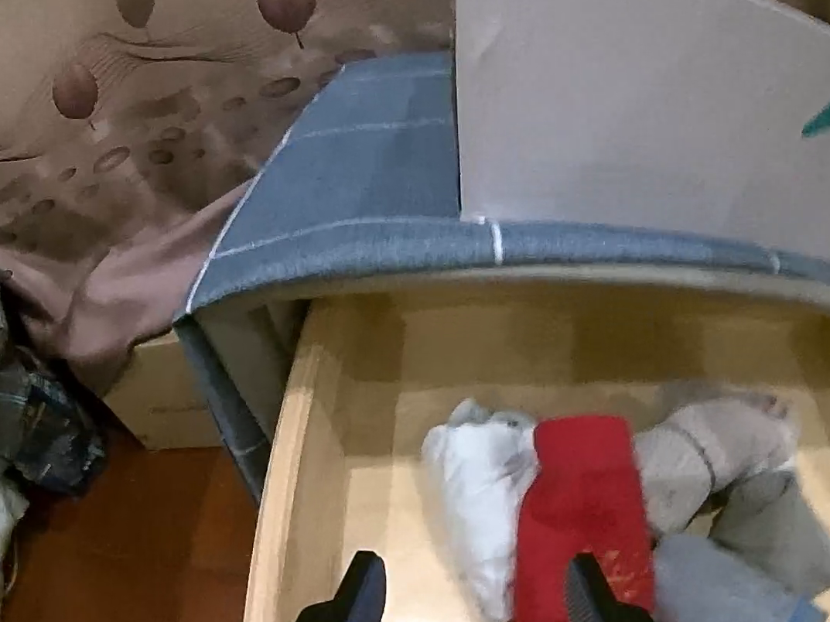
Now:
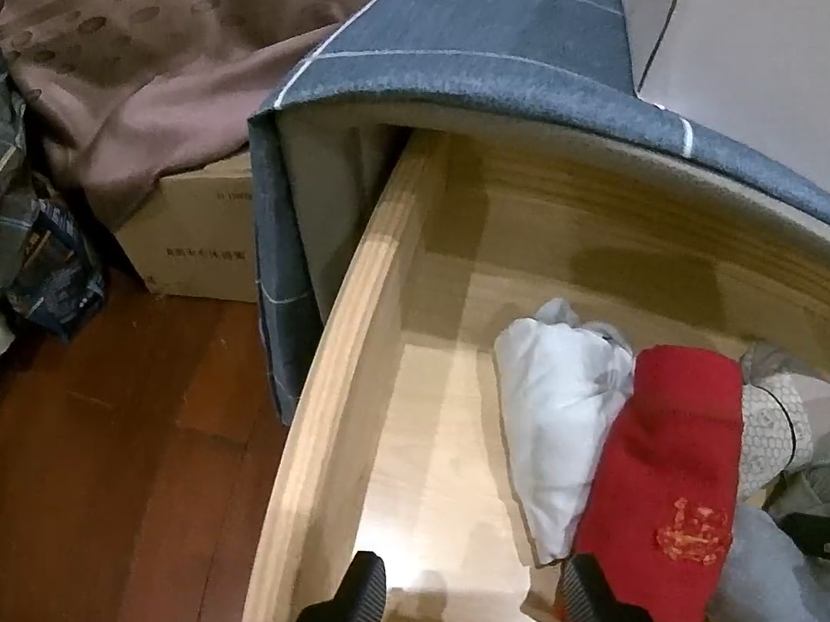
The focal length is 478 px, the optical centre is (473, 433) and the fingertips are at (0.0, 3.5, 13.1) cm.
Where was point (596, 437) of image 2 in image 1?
[511, 511]
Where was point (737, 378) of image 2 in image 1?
[623, 430]
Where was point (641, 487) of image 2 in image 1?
[552, 547]
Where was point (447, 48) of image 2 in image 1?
[303, 226]
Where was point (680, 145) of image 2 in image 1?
[491, 253]
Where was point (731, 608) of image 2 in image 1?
out of view
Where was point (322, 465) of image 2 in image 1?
[278, 581]
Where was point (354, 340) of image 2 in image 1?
[288, 482]
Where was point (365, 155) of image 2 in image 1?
[277, 320]
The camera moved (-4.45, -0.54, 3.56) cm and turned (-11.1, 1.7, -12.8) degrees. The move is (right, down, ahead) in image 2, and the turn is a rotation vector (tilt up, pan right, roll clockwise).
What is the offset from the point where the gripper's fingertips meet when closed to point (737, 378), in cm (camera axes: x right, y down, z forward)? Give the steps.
Match in image 1: (623, 430)
Lens distortion: too large to triangulate
Depth ≈ 17.4 cm
Right of the camera ≈ 10.8 cm
Down from the camera ≈ -2.2 cm
Offset = (right, down, depth) - fingertips = (10.8, -2.2, 17.4) - (0.0, 3.5, 13.1) = (10.8, -5.7, 4.3) cm
If I closed now, would that point be between the fingertips? no
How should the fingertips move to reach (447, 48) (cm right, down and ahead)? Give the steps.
Match in image 1: (303, 226)
Lens distortion: too large to triangulate
Depth ≈ 12.6 cm
Right of the camera ≈ -0.9 cm
Down from the camera ≈ -13.4 cm
Offset = (right, down, depth) - fingertips = (-0.9, -13.4, 12.6) - (0.0, 3.5, 13.1) = (-0.9, -16.9, -0.5) cm
If I closed now, would that point be between the fingertips? no
